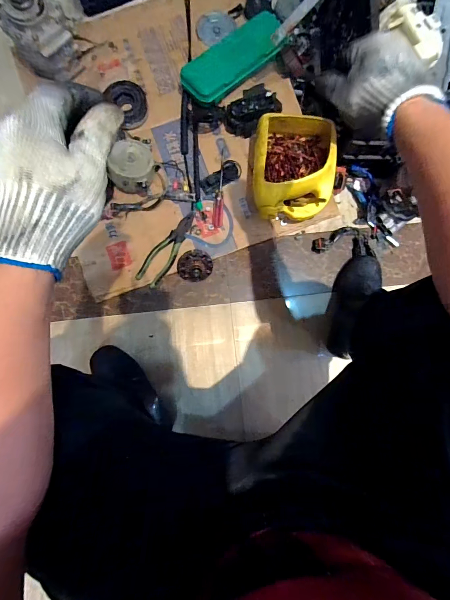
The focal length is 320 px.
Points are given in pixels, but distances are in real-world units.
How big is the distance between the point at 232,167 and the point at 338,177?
0.834 ft

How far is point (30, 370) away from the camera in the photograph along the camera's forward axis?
0.758 feet

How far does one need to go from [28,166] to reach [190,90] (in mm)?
691

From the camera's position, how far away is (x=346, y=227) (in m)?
0.77

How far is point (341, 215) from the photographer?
0.78 meters

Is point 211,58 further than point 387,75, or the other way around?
point 211,58

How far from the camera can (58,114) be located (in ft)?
0.74

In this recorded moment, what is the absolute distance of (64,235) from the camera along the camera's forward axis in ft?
0.73

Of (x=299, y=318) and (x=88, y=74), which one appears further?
(x=88, y=74)

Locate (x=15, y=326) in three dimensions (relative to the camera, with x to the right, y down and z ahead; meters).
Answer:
(-0.138, 0.017, 0.216)

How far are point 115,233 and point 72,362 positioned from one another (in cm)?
30.9

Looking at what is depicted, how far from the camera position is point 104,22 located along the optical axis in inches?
34.01

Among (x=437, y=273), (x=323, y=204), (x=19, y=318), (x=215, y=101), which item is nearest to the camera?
(x=19, y=318)

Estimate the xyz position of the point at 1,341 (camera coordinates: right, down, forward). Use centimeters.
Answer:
(-14.5, 2.7, 21.3)

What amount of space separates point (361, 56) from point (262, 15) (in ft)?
2.11

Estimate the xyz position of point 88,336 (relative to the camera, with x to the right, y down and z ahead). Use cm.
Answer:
(-30.9, 8.4, 73.8)

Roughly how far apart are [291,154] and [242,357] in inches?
19.39

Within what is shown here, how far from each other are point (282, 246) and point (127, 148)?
0.42 m

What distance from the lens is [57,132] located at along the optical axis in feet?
0.73

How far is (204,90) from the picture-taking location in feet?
2.44

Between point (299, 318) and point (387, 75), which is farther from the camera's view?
point (299, 318)

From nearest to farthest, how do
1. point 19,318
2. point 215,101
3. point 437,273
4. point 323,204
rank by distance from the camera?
1. point 19,318
2. point 437,273
3. point 323,204
4. point 215,101

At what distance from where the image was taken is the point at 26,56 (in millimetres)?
772
